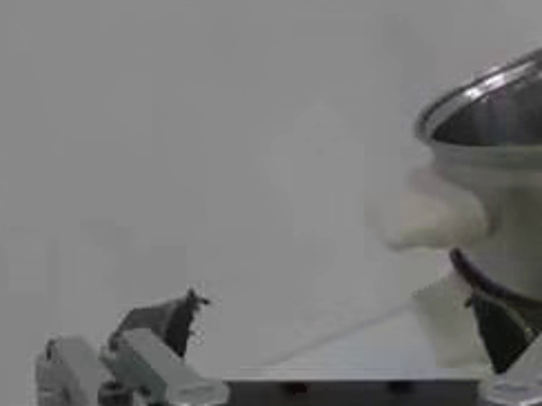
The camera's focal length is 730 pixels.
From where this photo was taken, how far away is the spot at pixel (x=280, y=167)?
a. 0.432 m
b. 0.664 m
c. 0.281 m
b. 0.664 m
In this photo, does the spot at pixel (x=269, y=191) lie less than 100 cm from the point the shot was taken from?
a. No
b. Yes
b. Yes
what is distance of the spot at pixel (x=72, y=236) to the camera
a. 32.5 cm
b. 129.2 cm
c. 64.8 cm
c. 64.8 cm
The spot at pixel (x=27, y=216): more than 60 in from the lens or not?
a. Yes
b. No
b. No
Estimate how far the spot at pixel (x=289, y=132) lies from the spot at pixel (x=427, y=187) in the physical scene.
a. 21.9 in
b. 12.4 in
b. 12.4 in
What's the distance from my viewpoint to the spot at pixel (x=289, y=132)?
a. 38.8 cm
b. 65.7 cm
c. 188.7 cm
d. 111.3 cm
b. 65.7 cm
